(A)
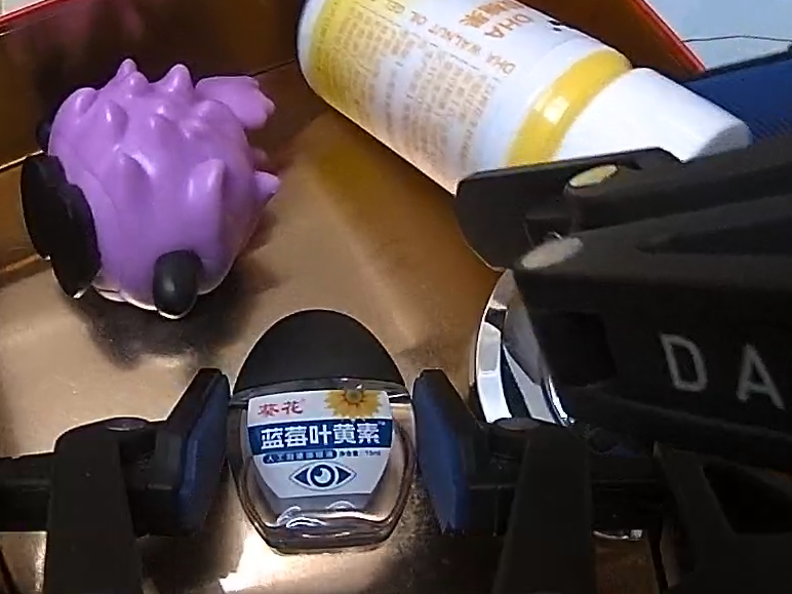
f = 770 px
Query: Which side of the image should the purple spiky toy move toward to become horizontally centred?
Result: right
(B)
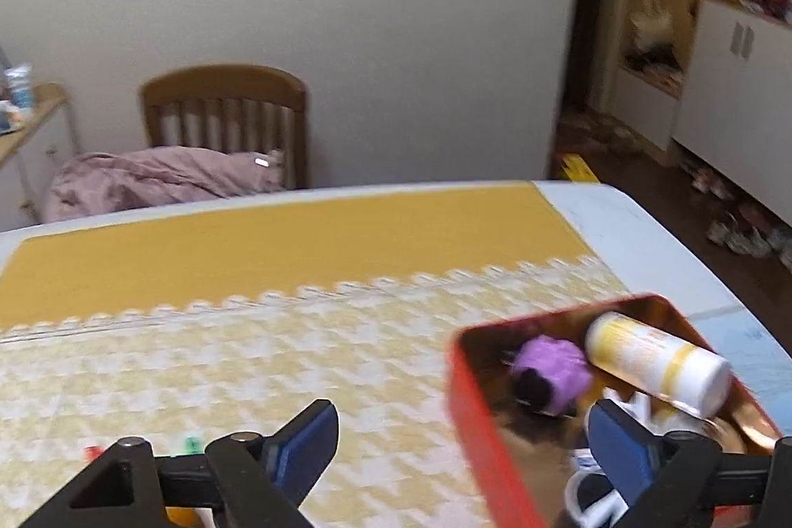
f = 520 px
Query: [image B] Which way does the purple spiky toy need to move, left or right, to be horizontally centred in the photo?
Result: left
